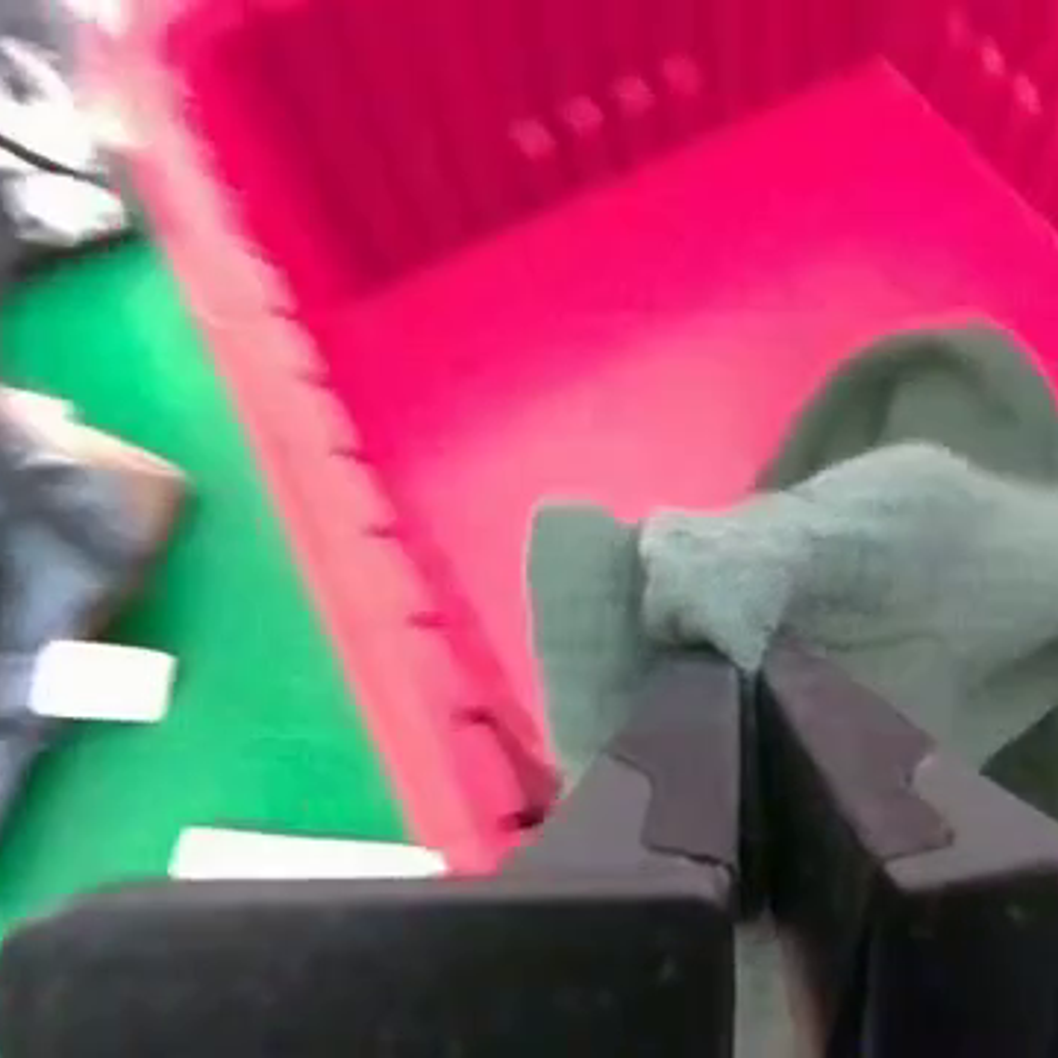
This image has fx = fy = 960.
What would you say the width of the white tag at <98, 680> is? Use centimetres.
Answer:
3.6
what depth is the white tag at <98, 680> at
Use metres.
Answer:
0.469
